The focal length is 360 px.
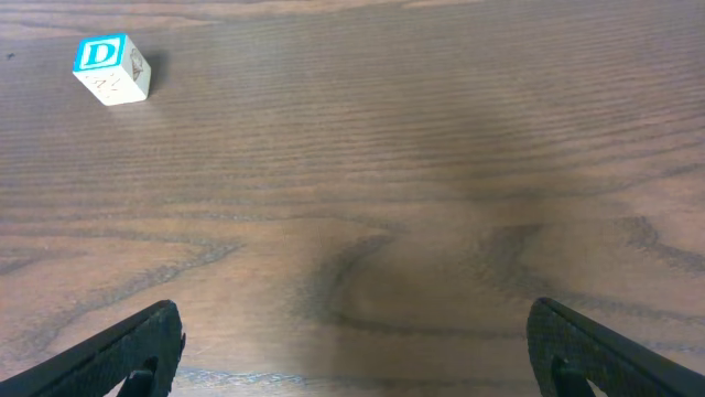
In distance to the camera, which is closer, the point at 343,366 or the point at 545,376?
the point at 545,376

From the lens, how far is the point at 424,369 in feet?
0.53

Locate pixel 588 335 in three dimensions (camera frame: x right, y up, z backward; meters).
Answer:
(0.049, -0.028, -0.073)

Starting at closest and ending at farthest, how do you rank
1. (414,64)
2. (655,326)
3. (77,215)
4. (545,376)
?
(545,376), (655,326), (77,215), (414,64)

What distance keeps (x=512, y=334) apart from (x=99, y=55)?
282 mm

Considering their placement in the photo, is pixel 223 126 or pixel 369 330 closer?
pixel 369 330

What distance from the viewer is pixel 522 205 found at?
19.4cm

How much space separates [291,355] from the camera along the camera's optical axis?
168 millimetres

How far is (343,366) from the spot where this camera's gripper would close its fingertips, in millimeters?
82

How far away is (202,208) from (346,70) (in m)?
0.13

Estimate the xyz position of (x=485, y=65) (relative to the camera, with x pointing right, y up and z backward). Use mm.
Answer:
(91, 88, -239)

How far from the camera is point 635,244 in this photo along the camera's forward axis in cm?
18.1

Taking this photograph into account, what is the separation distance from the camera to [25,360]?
173 millimetres

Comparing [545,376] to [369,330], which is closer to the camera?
[545,376]

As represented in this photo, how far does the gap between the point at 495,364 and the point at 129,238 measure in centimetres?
19.9

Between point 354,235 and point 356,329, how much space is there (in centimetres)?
4.7

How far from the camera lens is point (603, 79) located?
0.23 meters

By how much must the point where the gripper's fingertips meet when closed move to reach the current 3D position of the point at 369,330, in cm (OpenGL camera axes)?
(1.0, -2.9, -7.6)

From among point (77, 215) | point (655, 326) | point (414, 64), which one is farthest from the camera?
point (414, 64)

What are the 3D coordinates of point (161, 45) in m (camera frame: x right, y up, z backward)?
(-0.140, 0.113, -0.264)

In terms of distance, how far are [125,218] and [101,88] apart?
0.09 meters

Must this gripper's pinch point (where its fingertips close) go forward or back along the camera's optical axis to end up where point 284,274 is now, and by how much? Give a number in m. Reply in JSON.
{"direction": "forward", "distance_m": 0.090}

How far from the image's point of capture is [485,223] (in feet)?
0.62

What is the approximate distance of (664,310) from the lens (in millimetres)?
167

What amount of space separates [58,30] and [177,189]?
19.2cm

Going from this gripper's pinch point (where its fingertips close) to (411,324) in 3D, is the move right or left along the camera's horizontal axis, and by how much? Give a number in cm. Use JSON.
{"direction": "right", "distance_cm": 3.0}

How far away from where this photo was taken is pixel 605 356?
66 millimetres
